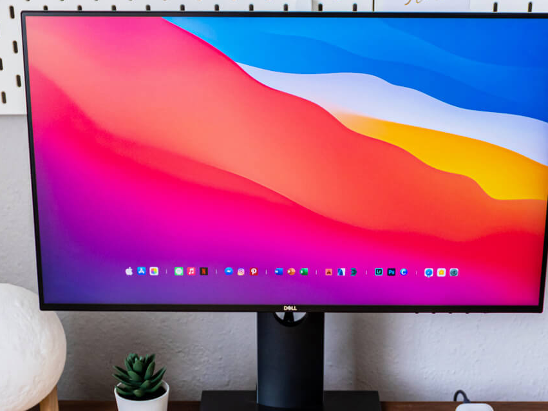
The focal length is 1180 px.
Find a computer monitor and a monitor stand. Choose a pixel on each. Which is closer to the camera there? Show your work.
Computer monitor: pixel (292, 183), depth: about 119.0 cm
Monitor stand: pixel (291, 406), depth: about 132.6 cm
Compare the depths: 119.0 < 132.6
Answer: computer monitor
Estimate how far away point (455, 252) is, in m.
1.22
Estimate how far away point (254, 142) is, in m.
1.18
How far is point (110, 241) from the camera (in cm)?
121.3
